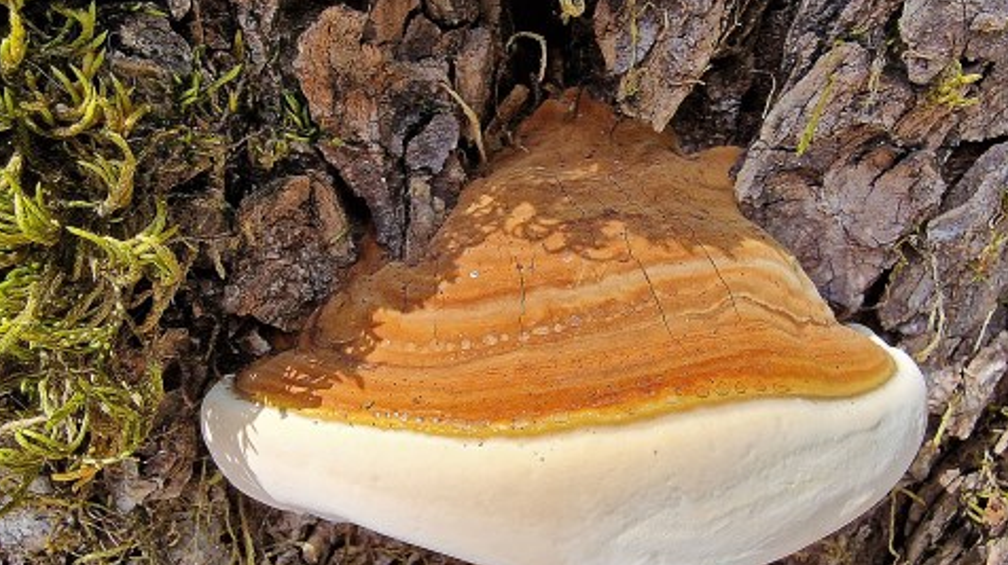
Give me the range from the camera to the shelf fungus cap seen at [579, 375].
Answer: ~19.7 centimetres.
